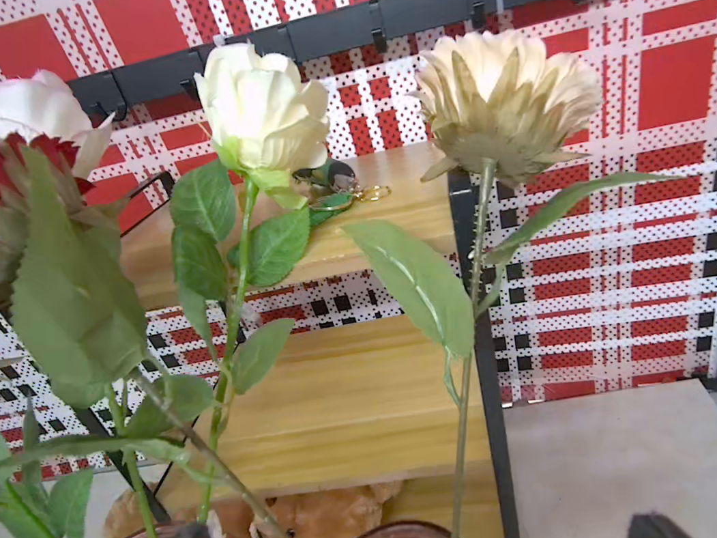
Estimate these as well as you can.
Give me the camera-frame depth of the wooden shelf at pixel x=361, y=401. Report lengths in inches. 16.3 inches.
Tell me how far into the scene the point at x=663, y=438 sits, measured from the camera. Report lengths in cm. 47.2 centimeters.
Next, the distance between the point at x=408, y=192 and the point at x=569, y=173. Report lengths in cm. 24.8 centimeters.
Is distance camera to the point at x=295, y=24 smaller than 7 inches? No.
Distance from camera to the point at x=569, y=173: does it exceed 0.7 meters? No.
